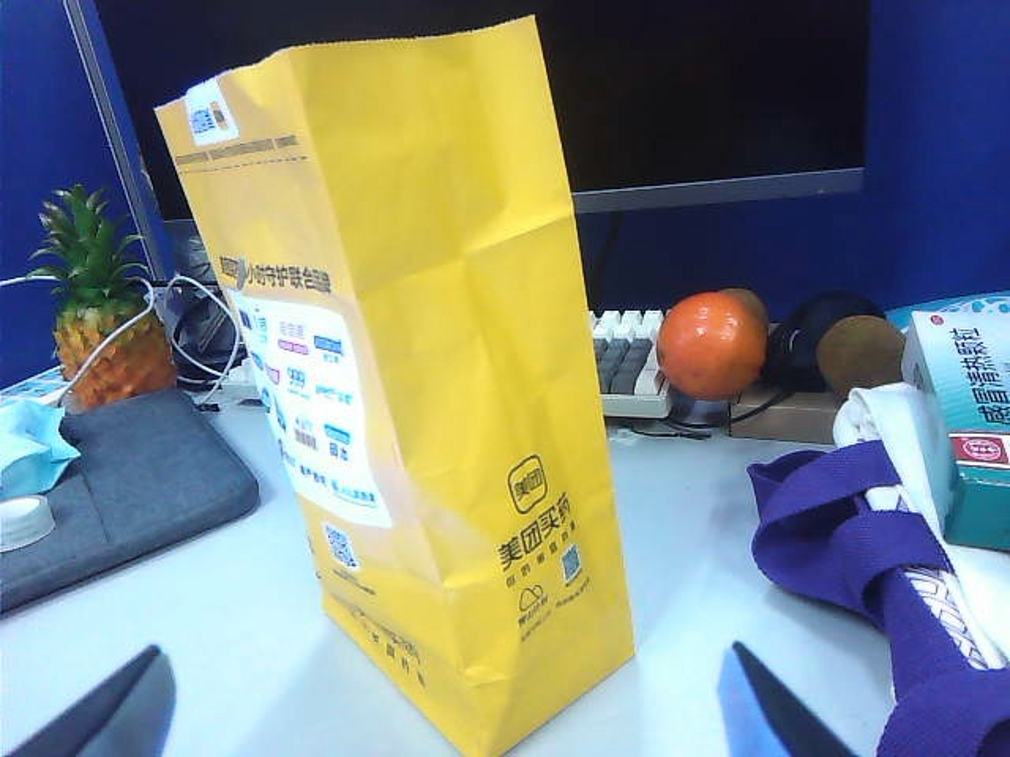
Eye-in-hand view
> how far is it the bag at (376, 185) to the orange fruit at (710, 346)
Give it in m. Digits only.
0.340
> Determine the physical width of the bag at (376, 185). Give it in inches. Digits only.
5.5
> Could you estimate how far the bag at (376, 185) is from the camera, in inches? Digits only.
8.6
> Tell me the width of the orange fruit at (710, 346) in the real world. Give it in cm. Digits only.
7.5
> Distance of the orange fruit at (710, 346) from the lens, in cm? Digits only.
50.4
